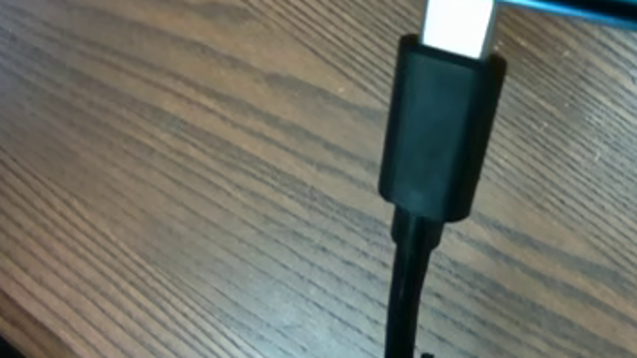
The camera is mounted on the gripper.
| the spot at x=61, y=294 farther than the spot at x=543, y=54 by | 9.3 cm. |
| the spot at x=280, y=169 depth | 24.6 cm. |
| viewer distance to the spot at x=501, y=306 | 21.7 cm. |
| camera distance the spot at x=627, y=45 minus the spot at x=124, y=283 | -9.0 cm. |
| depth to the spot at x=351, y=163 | 23.4 cm. |
